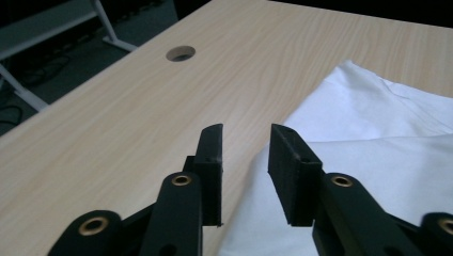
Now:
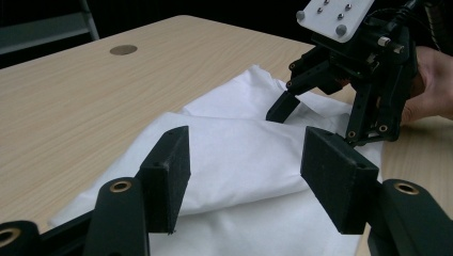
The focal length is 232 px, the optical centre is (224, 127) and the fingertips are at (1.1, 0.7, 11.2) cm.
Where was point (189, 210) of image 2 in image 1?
out of view
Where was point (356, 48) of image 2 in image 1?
out of view
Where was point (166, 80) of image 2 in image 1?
[249, 91]
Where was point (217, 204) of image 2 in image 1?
out of view
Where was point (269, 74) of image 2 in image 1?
[374, 73]
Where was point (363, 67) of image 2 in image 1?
out of view
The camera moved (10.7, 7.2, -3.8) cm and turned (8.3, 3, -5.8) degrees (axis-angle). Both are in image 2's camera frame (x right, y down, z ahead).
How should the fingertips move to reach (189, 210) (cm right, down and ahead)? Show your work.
Same point in image 1: out of view, so can't triangulate
Depth by eye ≈ 17.0 cm
Right of the camera = (x - centre x) · depth / focal length = (189 - 224) · 17.0 / 232 = -2.6 cm
Down from the camera = (y - centre y) · depth / focal length = (210 - 127) · 17.0 / 232 = 6.1 cm
Offset = (right, down, depth) - fingertips = (-2.6, 6.1, 17.0) - (1.1, 0.7, 11.2) = (-3.7, 5.4, 5.8) cm
Is that point where the fingertips would close? no
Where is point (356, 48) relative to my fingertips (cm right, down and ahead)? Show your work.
Same point in image 1: out of view, so can't triangulate
Depth by eye ≈ 18.7 cm
Right of the camera = (x - centre x) · depth / focal length = (356 - 224) · 18.7 / 232 = 10.6 cm
Down from the camera = (y - centre y) · depth / focal length = (48 - 127) · 18.7 / 232 = -6.4 cm
Offset = (right, down, depth) - fingertips = (10.6, -6.4, 18.7) - (1.1, 0.7, 11.2) = (9.5, -7.1, 7.5) cm
Is that point where the fingertips would close? no
